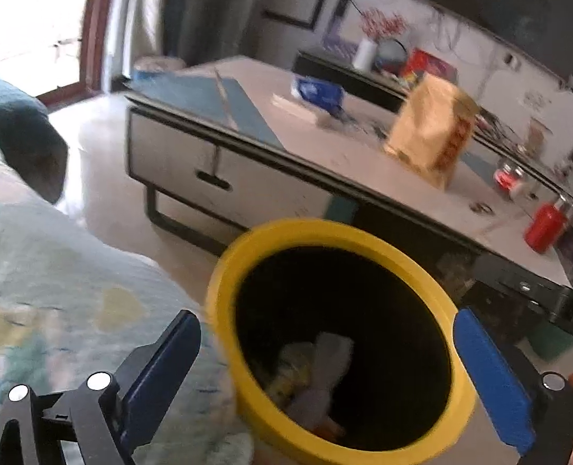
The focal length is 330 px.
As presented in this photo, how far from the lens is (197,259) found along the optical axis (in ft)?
3.177

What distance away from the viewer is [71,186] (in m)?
1.065

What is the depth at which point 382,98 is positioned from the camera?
1.680 m

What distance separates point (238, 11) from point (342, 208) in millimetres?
1809

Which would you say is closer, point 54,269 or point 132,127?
point 54,269

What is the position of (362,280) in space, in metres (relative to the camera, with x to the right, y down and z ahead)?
(0.092, 0.058, 0.387)

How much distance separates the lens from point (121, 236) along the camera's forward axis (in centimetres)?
95.4

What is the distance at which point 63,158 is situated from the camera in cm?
65.5

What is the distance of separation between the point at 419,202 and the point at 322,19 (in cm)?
188.2

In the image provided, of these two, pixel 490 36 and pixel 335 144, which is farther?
pixel 490 36

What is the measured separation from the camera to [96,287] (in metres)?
0.178

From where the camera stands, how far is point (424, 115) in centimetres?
70.9

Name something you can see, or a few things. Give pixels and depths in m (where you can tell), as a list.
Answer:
- bin [341, 459]: 0.171 m
- pale patterned blanket [6, 272]

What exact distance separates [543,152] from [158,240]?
234.8 cm

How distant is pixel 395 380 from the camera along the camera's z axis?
1.201 feet

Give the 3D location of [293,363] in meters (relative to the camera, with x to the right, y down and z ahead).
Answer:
(0.006, 0.179, 0.418)

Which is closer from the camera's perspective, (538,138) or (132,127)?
(132,127)

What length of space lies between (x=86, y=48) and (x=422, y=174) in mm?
1933
